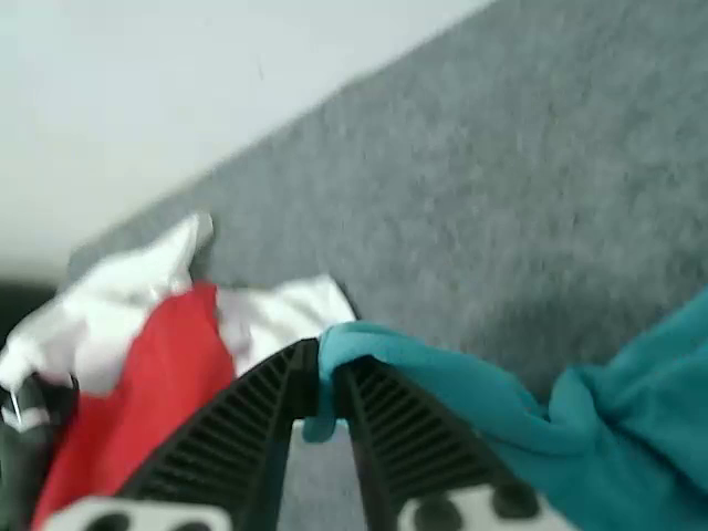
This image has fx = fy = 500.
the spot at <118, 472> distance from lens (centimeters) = 27.8
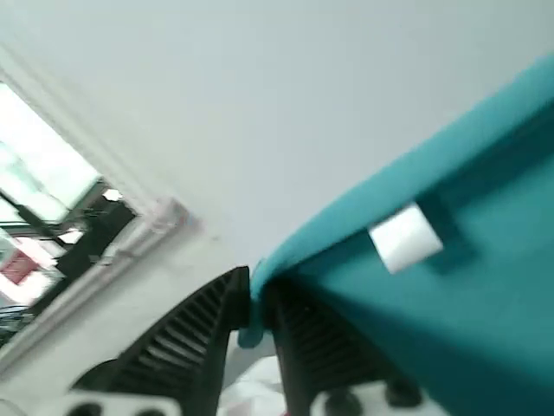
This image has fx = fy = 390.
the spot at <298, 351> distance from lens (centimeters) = 9.3
